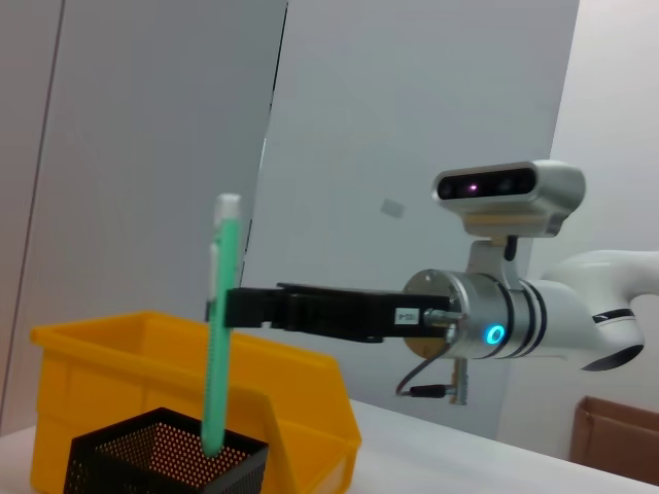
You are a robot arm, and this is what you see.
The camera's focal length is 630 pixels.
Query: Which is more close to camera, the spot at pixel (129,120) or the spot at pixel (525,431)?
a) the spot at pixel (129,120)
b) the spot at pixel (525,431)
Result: a) the spot at pixel (129,120)
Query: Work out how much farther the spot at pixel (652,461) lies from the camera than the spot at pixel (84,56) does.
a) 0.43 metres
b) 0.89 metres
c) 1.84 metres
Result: c) 1.84 metres
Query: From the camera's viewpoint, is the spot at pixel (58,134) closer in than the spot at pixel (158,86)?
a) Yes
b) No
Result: a) Yes
